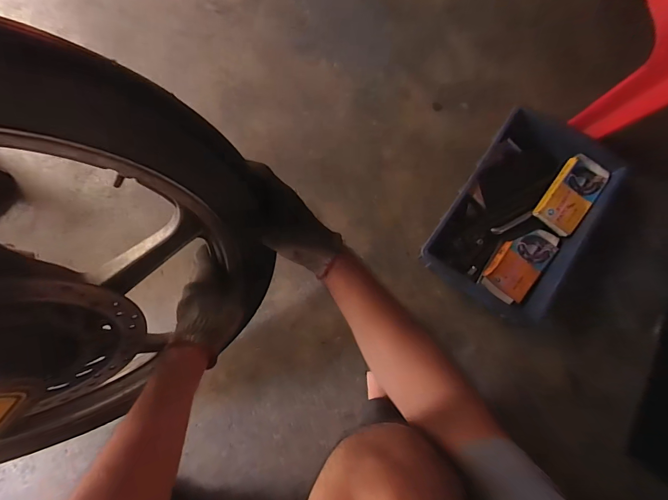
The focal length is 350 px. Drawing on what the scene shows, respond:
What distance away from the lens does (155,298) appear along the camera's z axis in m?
0.732

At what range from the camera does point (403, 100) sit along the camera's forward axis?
77.0 cm

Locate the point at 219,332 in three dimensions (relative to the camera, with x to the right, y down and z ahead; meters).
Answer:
(-0.134, 0.096, 0.412)

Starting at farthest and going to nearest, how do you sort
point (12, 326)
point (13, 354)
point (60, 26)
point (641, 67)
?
point (60, 26) > point (641, 67) > point (13, 354) > point (12, 326)

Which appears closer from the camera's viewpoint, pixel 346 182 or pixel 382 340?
pixel 382 340

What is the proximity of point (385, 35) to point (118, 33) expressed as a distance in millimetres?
628

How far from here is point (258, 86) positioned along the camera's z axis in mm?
797

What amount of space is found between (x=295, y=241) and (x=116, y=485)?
27.3 centimetres

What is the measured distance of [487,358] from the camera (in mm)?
677

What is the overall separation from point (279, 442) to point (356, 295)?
1.399ft

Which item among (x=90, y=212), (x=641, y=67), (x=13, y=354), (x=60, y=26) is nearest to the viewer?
(x=13, y=354)

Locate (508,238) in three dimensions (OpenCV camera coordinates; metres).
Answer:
(0.357, -0.023, 0.721)

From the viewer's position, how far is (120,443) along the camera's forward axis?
0.317 metres

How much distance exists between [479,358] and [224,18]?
0.939 meters

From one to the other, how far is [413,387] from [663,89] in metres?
0.649

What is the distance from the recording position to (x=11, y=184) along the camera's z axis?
30.44 inches

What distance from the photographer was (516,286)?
2.280ft

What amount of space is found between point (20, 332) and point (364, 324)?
0.345 metres

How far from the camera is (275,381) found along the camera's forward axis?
0.691 meters

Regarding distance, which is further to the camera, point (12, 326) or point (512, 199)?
point (512, 199)

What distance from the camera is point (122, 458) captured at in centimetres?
31.5

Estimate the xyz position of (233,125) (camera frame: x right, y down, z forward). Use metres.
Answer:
(-0.226, -0.280, 0.794)

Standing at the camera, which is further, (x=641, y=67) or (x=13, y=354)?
(x=641, y=67)
